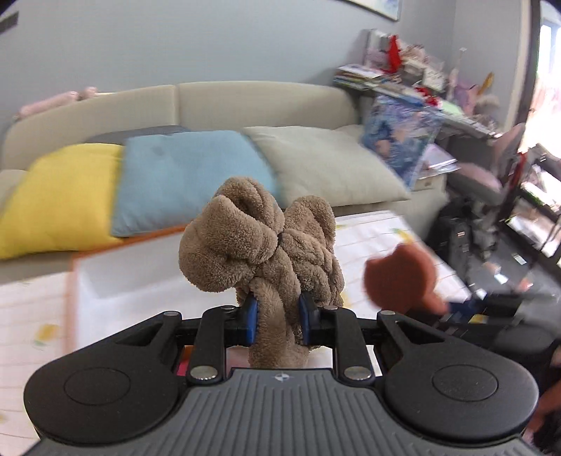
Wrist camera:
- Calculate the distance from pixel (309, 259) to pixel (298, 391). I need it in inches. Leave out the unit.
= 4.0
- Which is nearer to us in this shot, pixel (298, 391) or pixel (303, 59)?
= pixel (298, 391)
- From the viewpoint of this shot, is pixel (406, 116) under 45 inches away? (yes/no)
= yes
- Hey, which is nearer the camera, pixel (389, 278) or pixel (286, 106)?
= pixel (389, 278)
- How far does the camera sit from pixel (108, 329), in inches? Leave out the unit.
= 13.6
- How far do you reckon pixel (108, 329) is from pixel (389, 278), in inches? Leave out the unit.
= 16.7
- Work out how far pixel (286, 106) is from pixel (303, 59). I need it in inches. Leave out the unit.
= 15.0
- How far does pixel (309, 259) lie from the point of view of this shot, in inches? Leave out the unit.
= 6.0
